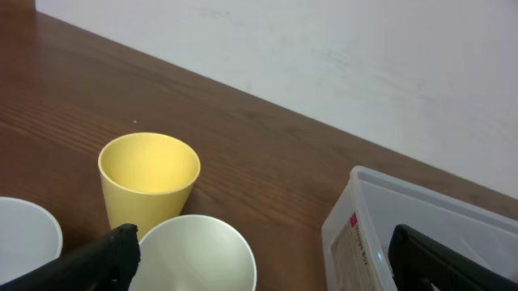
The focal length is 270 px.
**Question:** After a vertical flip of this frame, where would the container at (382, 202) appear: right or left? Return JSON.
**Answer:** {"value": "right"}

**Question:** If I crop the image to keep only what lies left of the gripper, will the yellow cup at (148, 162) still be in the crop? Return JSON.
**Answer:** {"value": "yes"}

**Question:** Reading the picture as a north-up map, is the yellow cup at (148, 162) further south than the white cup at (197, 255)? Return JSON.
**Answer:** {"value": "no"}

